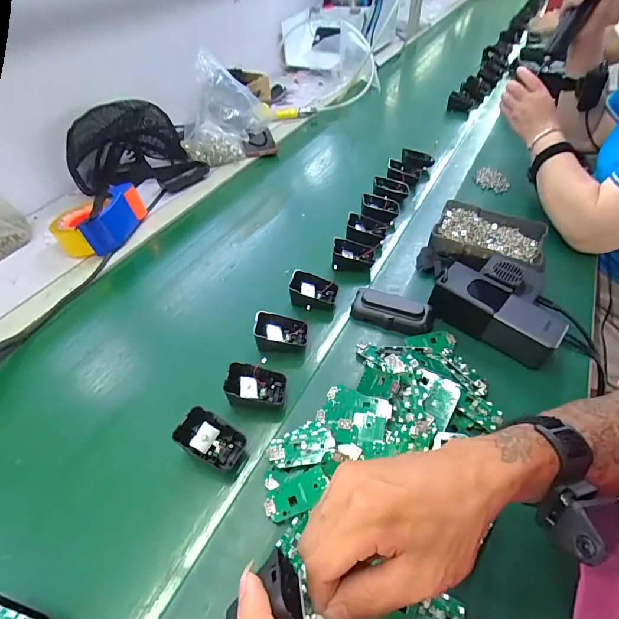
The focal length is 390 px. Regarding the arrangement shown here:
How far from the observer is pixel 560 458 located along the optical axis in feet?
0.868

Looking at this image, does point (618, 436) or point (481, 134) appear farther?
point (481, 134)

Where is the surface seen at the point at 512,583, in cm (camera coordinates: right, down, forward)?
(17.9, 24.1, 34.4)

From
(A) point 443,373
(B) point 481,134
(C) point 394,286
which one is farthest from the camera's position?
(B) point 481,134

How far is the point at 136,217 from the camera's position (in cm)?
70.7

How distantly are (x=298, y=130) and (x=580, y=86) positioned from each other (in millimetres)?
662

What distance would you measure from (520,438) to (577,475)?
2.09 inches

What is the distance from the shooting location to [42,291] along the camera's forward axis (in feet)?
2.027

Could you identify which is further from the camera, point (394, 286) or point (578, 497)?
point (394, 286)

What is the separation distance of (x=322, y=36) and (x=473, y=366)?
1.354 m

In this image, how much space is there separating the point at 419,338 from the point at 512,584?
10.35 inches

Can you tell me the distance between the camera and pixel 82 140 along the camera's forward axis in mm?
754

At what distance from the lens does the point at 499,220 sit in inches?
25.39

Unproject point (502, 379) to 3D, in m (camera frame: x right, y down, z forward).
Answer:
(0.232, 0.084, 0.469)

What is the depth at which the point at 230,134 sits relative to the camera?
2.862ft

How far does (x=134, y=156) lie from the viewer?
2.929 ft

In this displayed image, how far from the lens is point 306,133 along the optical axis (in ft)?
3.655

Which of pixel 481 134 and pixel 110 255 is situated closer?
pixel 110 255

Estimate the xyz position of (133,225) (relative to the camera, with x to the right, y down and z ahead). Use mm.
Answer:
(-319, -152, 708)

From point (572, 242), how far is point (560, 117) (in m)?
0.333

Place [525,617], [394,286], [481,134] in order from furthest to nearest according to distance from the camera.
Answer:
[481,134] → [394,286] → [525,617]

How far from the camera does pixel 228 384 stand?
43.9 centimetres

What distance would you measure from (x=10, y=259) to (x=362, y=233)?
0.619 metres
